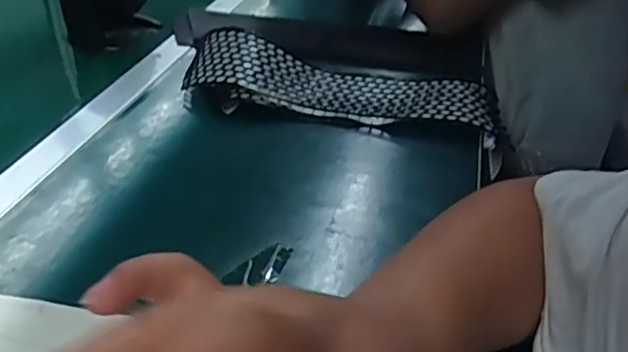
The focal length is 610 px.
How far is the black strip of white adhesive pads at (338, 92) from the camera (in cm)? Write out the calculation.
Edges: (187, 68), (495, 98)
Actual span ≈ 32.2 cm
Span in pixels = √((495 - 187)² + (98 - 68)²) = 309 px
Distance = focal length × actual span / span in pixels = 610 × 32.2 / 309 = 63.6 cm
